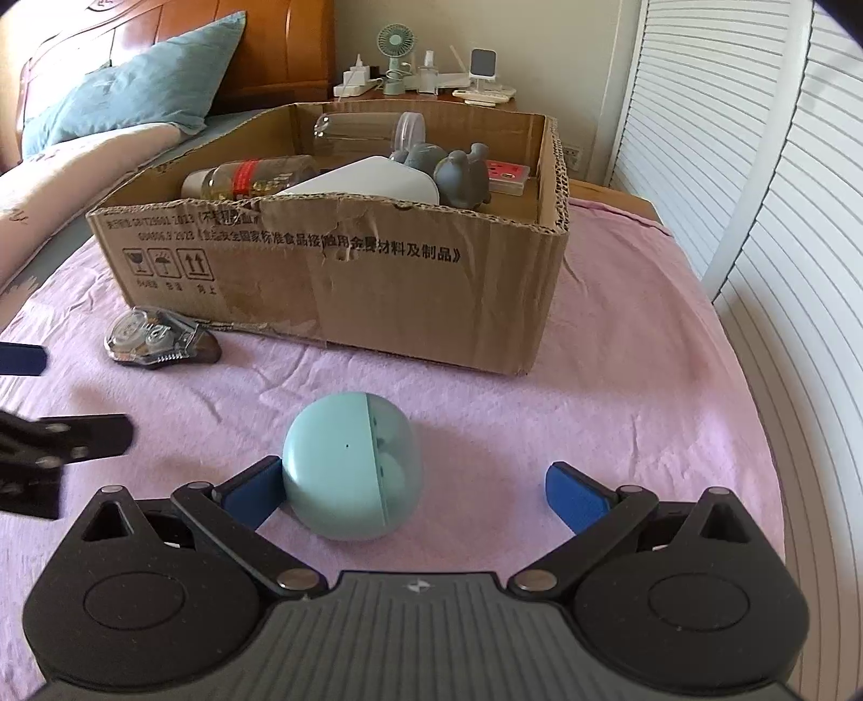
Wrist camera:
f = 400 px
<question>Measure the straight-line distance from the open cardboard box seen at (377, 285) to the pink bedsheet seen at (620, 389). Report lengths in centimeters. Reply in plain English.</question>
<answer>In the real scene, the open cardboard box seen at (377, 285) and the pink bedsheet seen at (620, 389) are separated by 12.6 cm, point to point.</answer>
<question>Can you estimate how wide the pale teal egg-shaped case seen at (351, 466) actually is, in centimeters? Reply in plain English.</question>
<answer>Measured across, the pale teal egg-shaped case seen at (351, 466) comes to 4.4 cm.</answer>
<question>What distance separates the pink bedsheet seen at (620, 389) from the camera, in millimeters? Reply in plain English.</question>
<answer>The camera is separated from the pink bedsheet seen at (620, 389) by 182 mm.</answer>
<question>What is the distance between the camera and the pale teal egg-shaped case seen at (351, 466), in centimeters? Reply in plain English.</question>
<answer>The pale teal egg-shaped case seen at (351, 466) is at a depth of 11.6 cm.</answer>
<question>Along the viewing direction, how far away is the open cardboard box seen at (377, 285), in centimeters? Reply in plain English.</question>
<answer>The distance from the camera to the open cardboard box seen at (377, 285) is 15.6 cm.</answer>
